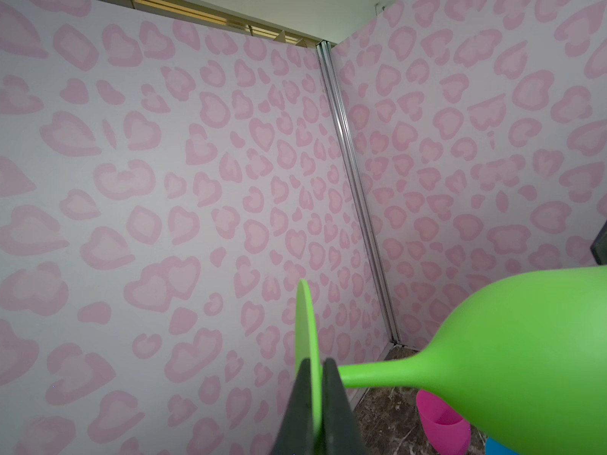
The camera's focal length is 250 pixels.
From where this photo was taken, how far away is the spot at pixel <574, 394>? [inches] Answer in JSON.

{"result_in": 3.3}

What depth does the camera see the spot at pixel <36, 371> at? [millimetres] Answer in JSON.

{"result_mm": 337}

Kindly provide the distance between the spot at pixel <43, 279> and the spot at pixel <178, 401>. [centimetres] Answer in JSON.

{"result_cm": 26.2}

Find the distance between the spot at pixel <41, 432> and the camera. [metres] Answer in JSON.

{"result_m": 0.333}

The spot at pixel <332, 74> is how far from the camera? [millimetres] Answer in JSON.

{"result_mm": 780}

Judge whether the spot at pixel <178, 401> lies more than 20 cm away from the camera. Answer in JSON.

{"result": true}

